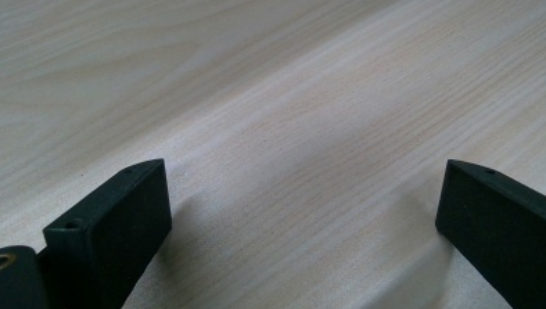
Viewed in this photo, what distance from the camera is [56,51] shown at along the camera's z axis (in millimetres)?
177

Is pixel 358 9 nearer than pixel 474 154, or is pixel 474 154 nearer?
pixel 474 154

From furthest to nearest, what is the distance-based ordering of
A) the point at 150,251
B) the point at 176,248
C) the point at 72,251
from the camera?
the point at 176,248 > the point at 150,251 > the point at 72,251

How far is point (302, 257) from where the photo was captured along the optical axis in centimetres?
12.1

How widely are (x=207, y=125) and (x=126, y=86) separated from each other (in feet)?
0.17

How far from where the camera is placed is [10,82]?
0.17 m

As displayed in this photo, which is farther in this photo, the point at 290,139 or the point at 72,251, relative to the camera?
the point at 290,139

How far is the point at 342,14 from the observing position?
19.6cm

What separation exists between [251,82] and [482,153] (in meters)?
0.12

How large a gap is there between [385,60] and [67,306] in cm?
18.1

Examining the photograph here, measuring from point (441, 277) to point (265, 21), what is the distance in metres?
0.17

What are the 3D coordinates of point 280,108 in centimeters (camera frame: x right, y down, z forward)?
(0.4, -2.4, 15.7)

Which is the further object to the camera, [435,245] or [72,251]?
[435,245]

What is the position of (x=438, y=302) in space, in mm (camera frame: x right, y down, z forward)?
(63, 57, 113)

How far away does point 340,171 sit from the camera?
0.14m

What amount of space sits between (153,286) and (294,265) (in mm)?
55

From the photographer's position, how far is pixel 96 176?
0.14 meters

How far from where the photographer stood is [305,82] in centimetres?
16.6

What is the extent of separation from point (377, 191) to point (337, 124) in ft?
0.13

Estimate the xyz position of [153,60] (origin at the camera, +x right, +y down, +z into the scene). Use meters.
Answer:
(-0.069, -0.055, 0.176)

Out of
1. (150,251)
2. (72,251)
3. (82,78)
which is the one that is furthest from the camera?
(82,78)

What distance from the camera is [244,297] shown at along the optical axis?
114 millimetres

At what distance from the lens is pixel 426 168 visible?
0.459 feet
